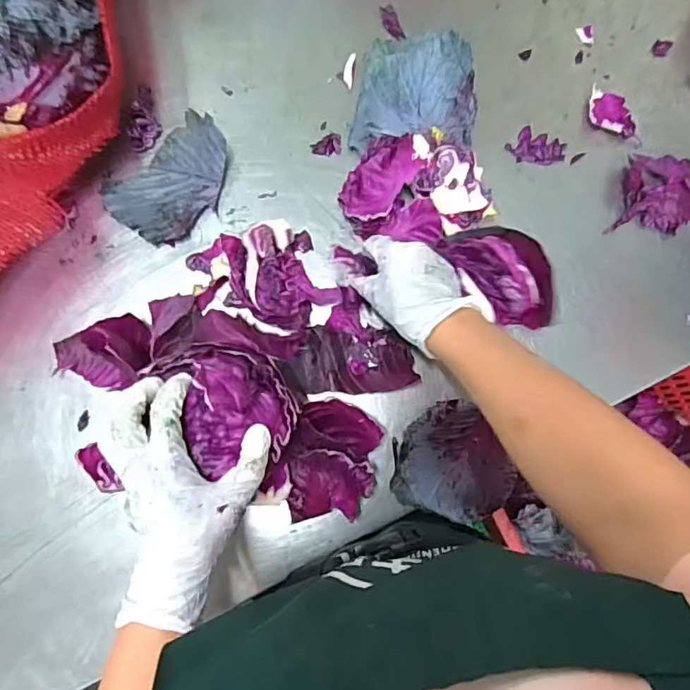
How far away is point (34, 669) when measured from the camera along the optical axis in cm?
50.0

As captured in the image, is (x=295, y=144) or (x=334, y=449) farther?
(x=295, y=144)

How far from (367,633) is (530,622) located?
7.4 cm

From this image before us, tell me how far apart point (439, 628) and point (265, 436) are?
0.22 meters

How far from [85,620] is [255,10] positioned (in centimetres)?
65.6

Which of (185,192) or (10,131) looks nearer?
(10,131)

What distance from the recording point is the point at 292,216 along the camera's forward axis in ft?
1.87

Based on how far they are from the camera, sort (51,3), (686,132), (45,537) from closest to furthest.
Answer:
(51,3) < (45,537) < (686,132)

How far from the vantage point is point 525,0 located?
1.974 feet

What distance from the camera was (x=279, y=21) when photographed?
591 millimetres

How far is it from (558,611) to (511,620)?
2.1cm

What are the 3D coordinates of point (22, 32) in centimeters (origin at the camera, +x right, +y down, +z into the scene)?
(-25.9, -25.1, 42.9)

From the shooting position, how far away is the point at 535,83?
1.932 ft

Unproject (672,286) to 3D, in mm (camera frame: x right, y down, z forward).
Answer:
(345, -62, 563)

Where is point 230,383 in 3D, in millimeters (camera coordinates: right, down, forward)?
(-91, 30, 422)

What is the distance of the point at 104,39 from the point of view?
0.47 metres

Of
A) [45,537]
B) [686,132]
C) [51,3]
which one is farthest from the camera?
[686,132]

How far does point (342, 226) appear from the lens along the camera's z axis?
0.57 m

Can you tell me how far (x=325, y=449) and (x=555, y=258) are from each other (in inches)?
12.40

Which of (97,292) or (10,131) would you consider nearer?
(10,131)

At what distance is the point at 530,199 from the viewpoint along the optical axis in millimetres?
569

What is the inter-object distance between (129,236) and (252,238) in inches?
5.49

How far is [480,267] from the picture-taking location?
1.751ft
